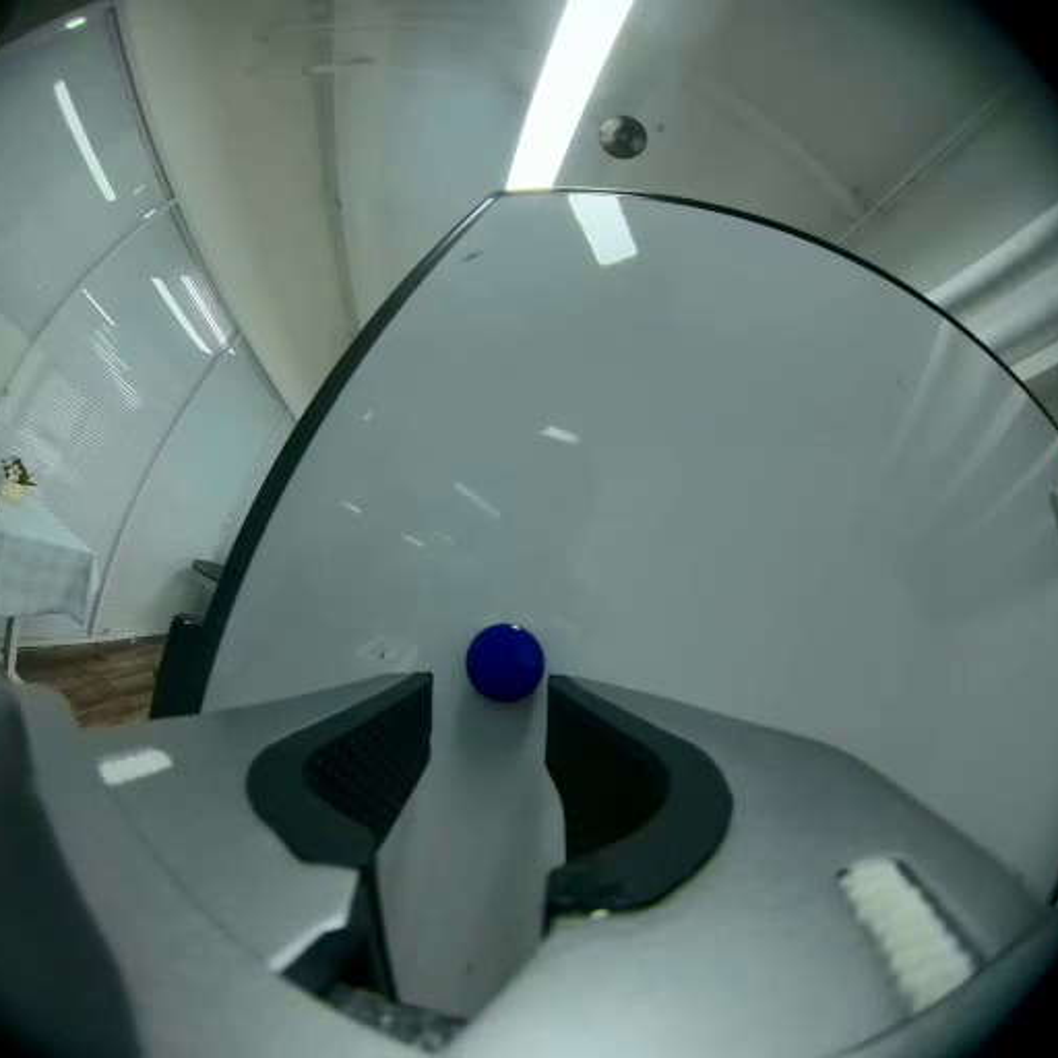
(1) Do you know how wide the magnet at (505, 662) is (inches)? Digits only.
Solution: 1.2
